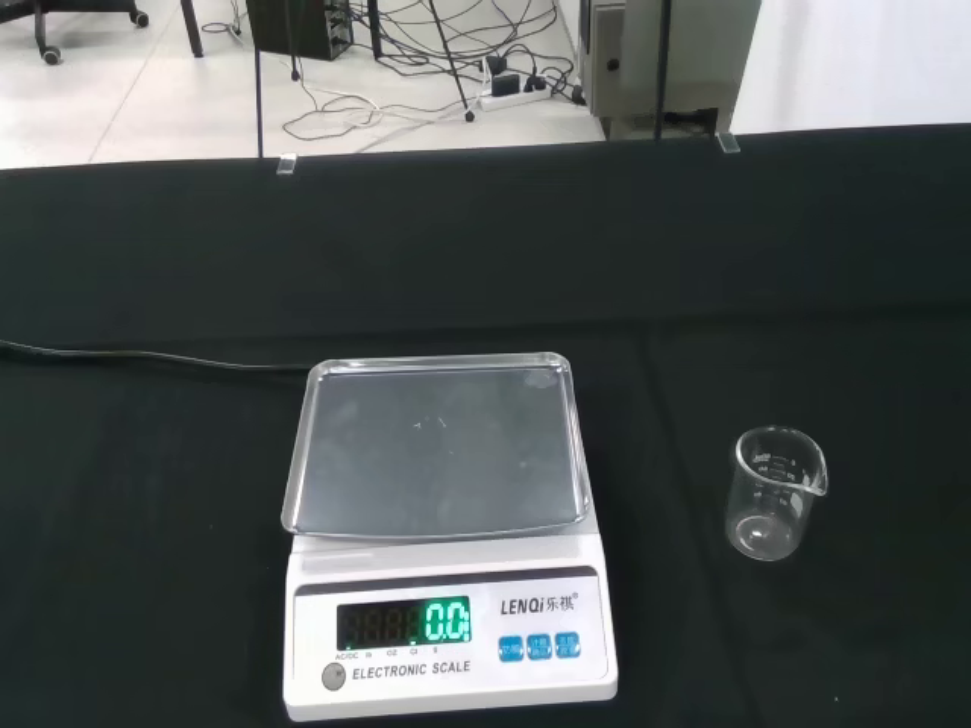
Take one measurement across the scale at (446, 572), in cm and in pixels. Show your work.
Actual size ~ 18.2 cm
Opposite edges: (293, 542), (595, 521)
Size in the image = sqrt((595 - 293)**2 + (542 - 521)**2) = 303 px
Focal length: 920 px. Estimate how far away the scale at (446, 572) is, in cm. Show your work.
Depth = focal length * actual size / size in the image = 920 * 18.2 / 303 = 55.3 cm
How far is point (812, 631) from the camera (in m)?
0.574
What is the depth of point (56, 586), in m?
0.602
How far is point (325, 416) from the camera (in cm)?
61.7
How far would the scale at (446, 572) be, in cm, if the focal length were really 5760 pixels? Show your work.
Depth = focal length * actual size / size in the image = 5760 * 18.2 / 303 = 346.0 cm
